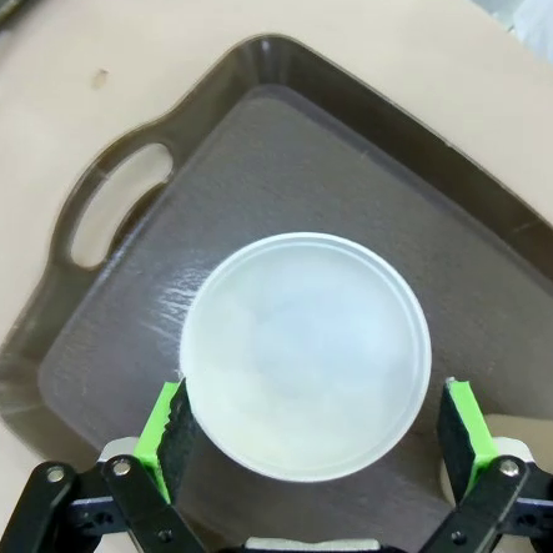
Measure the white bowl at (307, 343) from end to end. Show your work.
Physical span ≈ 11.4 cm
Edges: (181, 357), (430, 357)
Apparent span = 430 − 181 = 249 px
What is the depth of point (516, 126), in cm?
29.6
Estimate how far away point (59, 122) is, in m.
0.26
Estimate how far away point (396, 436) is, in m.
0.19
